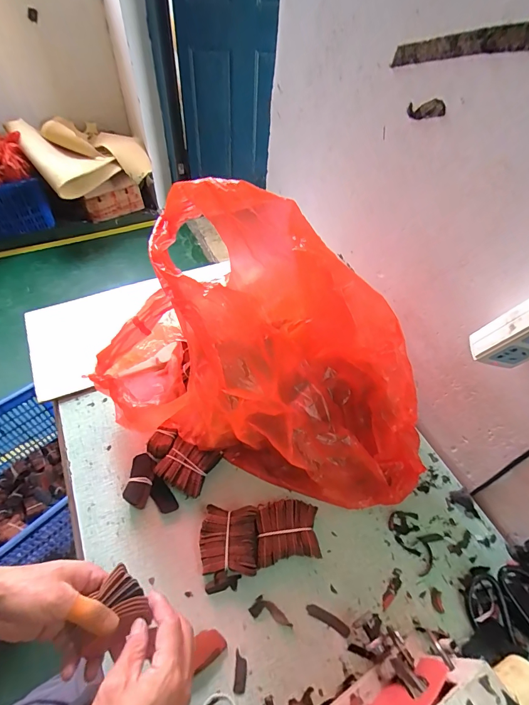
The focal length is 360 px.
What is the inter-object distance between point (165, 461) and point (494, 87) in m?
0.58

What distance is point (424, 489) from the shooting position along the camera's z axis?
0.56 metres

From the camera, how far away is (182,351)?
64.3 centimetres

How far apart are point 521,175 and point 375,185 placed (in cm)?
21.7

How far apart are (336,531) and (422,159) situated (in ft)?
1.68

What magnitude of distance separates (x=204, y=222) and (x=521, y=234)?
1.91 m

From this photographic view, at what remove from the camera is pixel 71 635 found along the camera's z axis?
1.160 feet

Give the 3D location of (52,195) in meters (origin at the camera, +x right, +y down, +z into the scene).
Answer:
(-1.058, -0.784, 1.776)

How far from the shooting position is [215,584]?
45.4 cm

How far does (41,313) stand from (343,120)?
643 mm

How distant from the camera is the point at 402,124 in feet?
1.49

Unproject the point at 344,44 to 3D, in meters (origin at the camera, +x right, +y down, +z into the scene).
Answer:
(0.110, -0.425, 0.490)

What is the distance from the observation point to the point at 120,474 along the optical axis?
1.730 ft

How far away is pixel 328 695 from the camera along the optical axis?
402mm

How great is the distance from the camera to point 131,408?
43.2 cm

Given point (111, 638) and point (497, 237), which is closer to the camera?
point (111, 638)

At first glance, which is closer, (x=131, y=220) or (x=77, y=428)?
(x=77, y=428)

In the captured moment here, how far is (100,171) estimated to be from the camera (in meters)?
1.75

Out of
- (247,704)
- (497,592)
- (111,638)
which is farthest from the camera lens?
(497,592)

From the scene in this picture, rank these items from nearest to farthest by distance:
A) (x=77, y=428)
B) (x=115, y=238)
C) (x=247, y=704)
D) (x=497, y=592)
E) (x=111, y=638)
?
(x=111, y=638) < (x=247, y=704) < (x=497, y=592) < (x=77, y=428) < (x=115, y=238)

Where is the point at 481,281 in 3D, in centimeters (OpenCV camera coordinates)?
(27.1, -8.9, 44.5)

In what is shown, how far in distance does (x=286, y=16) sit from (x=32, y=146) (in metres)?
1.60

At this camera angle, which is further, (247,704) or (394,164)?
(394,164)
